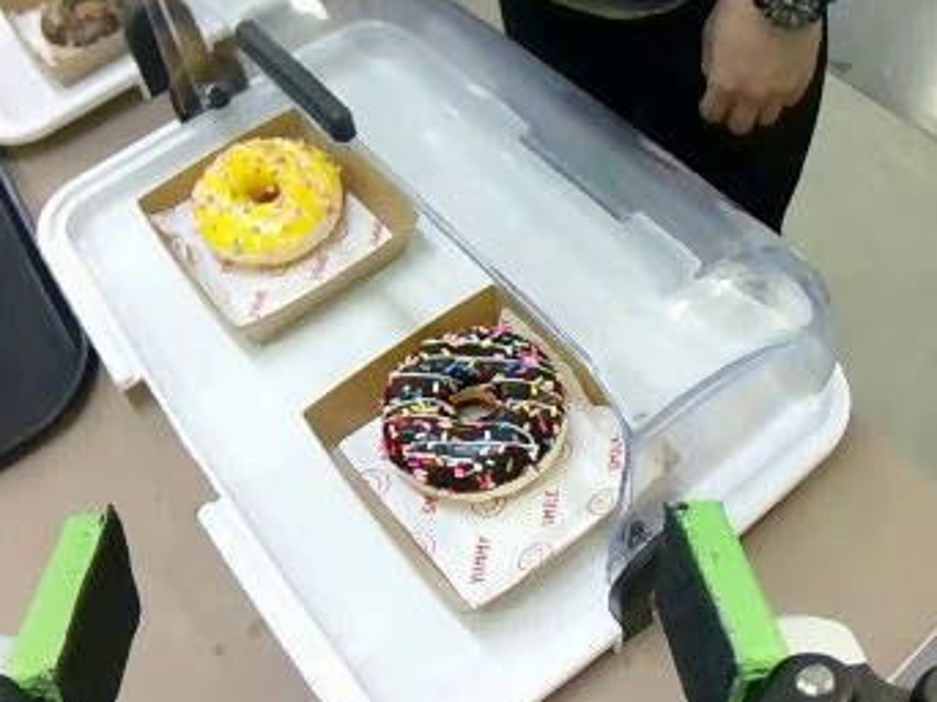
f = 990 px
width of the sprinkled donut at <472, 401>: 3.7 inches
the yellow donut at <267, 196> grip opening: 3.7 inches
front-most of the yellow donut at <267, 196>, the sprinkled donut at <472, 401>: the sprinkled donut
